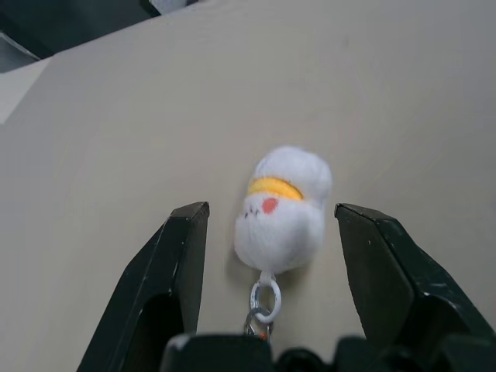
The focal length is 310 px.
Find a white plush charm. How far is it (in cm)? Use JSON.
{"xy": [280, 225], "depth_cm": 13.0}
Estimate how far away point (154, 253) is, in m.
0.07
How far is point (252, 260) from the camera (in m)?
0.14
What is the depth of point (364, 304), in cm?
8.0
